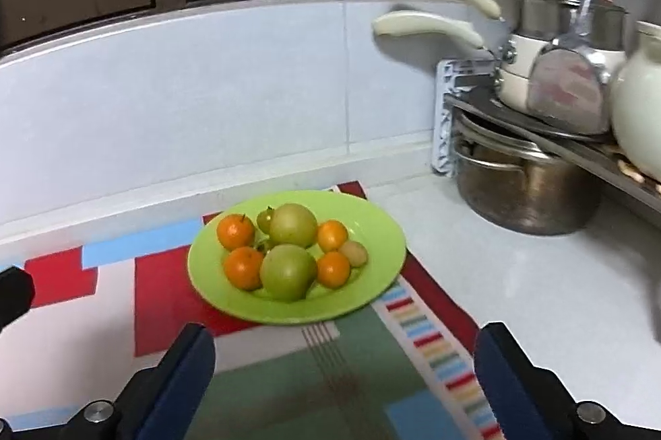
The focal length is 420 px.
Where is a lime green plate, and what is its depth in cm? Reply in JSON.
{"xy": [370, 225], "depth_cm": 45.2}
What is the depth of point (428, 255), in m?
0.43
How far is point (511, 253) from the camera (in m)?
0.43
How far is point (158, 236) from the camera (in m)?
0.45
